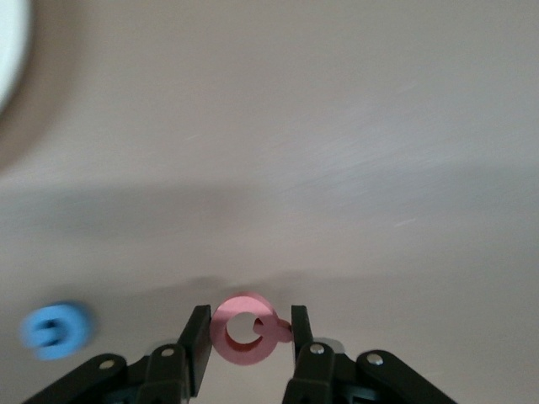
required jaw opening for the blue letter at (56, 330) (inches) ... 1.7
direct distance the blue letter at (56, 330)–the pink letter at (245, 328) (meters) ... 0.112
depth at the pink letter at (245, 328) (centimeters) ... 20.5
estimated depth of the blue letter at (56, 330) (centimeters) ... 19.1
